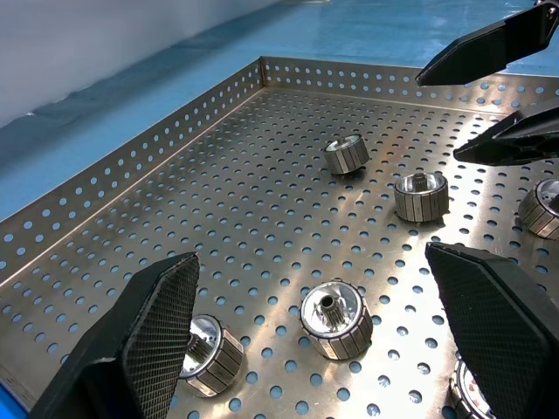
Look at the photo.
Is the camera closer to the spot at pixel (528, 283) than to the roller seen at (336, 318)? Answer yes or no.
yes
The spot at pixel (535, 175) — depth? Report lengths in centimetres. Just the number.
26.3
Tell me how far into the scene the spot at pixel (44, 257) sits, measured from the camera. Report lengths in centimetres. Just the number.
26.5
Distance of the spot at pixel (535, 175) relative to the roller seen at (336, 318)? Report lengths in centimetres. Just the number.
20.9
does the camera sit more than 49 centimetres from the spot at pixel (261, 118)
Answer yes or no.
no
How far off is the spot at pixel (372, 303) from whoever took this picture? Report lengths in centimetres. Just the number.
20.2
Estimate the true distance between the spot at pixel (273, 334) and the spot at pixel (44, 257). Report lengths in centimetres. Just the number.
19.6
Can you tell how far the spot at pixel (273, 334) is from the camera? Report lengths in centimetres. Just the number.
19.5
